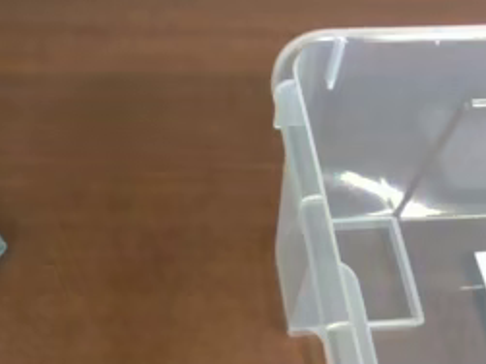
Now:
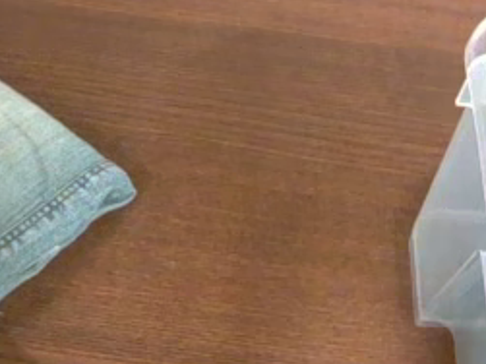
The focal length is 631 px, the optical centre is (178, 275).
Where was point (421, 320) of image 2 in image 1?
[291, 331]
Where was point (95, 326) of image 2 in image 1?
out of view
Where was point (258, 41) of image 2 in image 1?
[115, 83]
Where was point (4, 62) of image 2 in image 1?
out of view
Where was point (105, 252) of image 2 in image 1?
out of view
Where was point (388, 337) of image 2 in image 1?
[264, 352]
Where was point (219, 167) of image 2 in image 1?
[87, 210]
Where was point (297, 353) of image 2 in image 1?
out of view
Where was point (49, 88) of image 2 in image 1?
out of view
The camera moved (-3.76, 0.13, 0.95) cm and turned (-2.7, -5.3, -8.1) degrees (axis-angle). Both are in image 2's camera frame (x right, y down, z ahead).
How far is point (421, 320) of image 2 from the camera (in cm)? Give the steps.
Same point in image 1: (291, 331)
Lens distortion: small
Without the rotation = (291, 331) rotated by (2.7, 5.3, 8.1) degrees = (345, 322)
Shift in x = 345 - 421 = -76 px
Pixels from centre = 345 - 178 = 167 px
Depth = (focal length * move right - pixels from centre * move ahead) / shift = (631 * (-3.76) - 167 * 0.95) / (-76) = (-2372.56 - 158.65) / (-76) = -2531.21 / (-76) = 33.3 cm
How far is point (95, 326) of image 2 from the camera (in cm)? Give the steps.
Same point in image 1: out of view, so can't triangulate
Depth ≈ 33.9 cm
